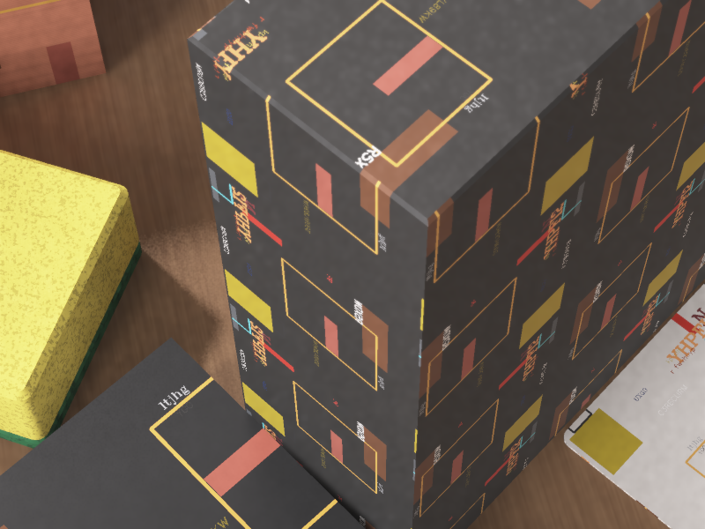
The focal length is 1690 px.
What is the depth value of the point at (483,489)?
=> 456mm.
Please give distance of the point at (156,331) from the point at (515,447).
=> 117mm.
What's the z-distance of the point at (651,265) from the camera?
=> 445mm.
